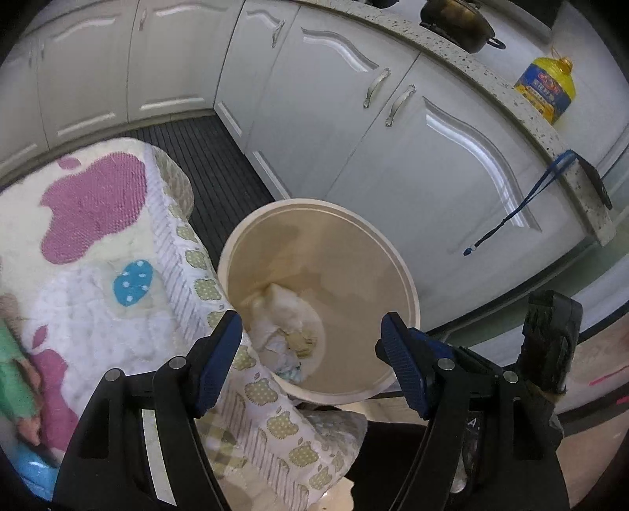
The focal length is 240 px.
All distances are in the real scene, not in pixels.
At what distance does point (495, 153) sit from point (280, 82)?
63.9 cm

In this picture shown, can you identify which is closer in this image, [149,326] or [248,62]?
[149,326]

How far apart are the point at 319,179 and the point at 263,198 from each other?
0.315 m

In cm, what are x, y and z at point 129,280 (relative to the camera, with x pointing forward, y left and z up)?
(13.2, 12.4, -1.6)

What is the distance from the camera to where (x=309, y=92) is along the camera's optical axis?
551mm

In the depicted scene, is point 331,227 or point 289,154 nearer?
point 331,227

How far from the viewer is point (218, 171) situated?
890mm

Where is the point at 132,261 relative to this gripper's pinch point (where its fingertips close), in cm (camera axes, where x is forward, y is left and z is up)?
(0.8, 12.7, 3.2)

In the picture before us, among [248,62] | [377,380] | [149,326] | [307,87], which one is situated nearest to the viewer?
[149,326]

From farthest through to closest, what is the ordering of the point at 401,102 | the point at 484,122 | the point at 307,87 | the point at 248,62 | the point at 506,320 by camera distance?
the point at 248,62
the point at 307,87
the point at 401,102
the point at 506,320
the point at 484,122

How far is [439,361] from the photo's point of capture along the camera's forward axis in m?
0.072

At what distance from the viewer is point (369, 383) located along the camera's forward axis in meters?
0.262

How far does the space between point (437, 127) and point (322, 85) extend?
1.073 ft

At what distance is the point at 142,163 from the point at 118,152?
39 mm

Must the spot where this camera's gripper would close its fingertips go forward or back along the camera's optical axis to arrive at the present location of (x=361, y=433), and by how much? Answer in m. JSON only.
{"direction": "forward", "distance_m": 0.084}

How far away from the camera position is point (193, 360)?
0.248 feet

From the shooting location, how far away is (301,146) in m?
0.655

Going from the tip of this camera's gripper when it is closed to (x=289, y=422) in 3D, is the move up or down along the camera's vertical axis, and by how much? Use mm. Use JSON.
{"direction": "down", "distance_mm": 72}

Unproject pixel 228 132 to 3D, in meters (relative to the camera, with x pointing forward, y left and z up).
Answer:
(1.036, 0.409, 0.620)

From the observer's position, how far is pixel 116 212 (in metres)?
0.150

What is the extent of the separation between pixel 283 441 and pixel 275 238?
0.278 metres

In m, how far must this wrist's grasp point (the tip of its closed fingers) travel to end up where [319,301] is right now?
0.389

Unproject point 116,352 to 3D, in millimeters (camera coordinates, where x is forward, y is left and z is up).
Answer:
(107, 122, -60)

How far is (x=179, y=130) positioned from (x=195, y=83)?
251mm

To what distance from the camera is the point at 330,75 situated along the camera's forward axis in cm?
47.8

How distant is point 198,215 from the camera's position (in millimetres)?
766

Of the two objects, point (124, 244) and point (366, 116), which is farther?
point (366, 116)
